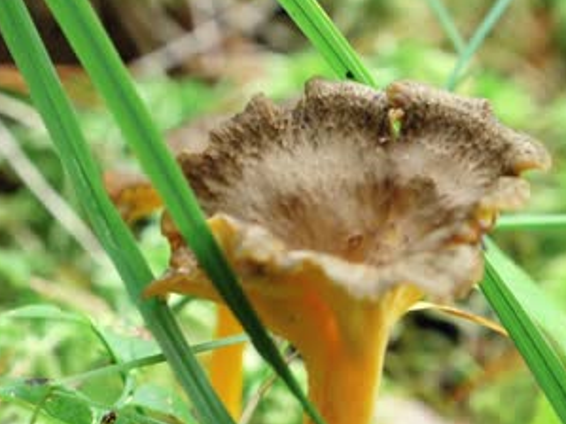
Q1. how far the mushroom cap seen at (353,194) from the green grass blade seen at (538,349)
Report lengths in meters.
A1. Roughly 0.028 m

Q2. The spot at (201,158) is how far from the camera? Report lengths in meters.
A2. Roughly 0.183 m

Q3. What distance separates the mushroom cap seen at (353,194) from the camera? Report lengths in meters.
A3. Roughly 0.181 m

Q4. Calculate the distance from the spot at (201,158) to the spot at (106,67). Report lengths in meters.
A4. Roughly 0.019 m

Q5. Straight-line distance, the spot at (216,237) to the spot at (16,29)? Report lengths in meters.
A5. Roughly 0.030 m

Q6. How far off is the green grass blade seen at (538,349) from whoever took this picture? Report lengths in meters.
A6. Roughly 0.189 m

